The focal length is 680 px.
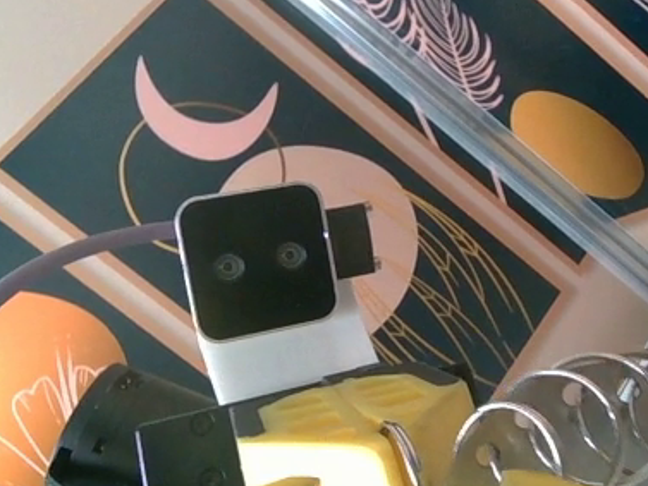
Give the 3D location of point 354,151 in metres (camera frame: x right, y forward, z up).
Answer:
(0.040, 0.843, 0.112)

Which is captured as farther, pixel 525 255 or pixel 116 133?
pixel 525 255

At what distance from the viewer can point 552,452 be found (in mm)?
113

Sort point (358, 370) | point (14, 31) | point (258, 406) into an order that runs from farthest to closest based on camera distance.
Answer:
point (14, 31), point (358, 370), point (258, 406)

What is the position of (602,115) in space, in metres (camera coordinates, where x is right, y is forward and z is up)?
(0.297, 0.701, 0.136)

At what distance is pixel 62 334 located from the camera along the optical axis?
754mm

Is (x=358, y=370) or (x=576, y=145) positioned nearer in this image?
(x=358, y=370)

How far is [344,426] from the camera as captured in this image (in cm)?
13.2

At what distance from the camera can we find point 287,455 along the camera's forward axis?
0.418 ft

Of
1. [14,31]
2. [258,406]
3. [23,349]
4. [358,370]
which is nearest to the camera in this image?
[258,406]

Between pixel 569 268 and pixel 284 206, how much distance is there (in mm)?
740

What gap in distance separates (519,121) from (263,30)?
33.2cm

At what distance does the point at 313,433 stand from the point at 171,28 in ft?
2.539

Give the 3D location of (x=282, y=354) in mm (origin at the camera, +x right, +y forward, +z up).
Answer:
(-12, 202, -33)

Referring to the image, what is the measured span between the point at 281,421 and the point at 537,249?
767mm

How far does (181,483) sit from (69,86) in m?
0.706

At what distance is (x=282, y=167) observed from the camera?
0.825 meters

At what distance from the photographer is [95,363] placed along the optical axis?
0.755m

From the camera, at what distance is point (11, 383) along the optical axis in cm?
73.7

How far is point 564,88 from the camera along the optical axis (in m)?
0.706

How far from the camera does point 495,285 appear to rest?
2.764ft

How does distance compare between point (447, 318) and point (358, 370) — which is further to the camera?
point (447, 318)

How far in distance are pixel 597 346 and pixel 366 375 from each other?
75.7cm
